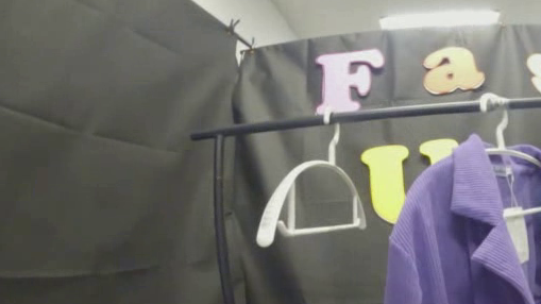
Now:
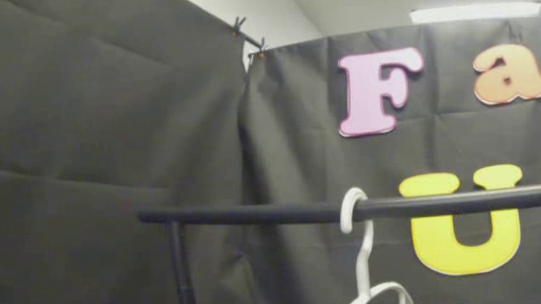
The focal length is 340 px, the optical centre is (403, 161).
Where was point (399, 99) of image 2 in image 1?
[363, 89]
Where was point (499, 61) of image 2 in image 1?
[444, 60]
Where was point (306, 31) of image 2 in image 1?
[287, 35]
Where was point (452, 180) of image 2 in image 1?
[403, 150]
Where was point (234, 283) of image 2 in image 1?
[225, 235]
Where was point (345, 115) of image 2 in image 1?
[320, 101]
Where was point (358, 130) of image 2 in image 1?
[330, 112]
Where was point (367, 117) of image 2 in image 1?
[337, 102]
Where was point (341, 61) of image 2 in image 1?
[318, 58]
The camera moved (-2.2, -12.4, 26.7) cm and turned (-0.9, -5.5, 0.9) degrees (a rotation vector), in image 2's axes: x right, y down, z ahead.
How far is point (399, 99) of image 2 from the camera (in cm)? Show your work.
Match in image 1: (363, 89)
Lens distortion: too large to triangulate
Estimated depth ≈ 105.0 cm
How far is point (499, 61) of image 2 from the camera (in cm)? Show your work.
Match in image 1: (444, 60)
Lens distortion: too large to triangulate
Estimated depth ≈ 105.7 cm
